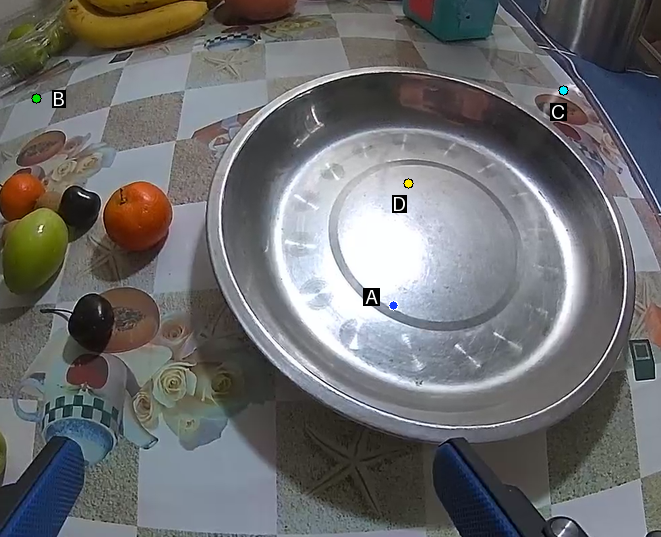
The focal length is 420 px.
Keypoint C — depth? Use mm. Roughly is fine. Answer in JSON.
{"estimate_mm": 311}
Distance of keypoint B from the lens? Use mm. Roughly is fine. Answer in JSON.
{"estimate_mm": 317}
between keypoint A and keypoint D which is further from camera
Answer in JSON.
{"estimate": "keypoint D"}
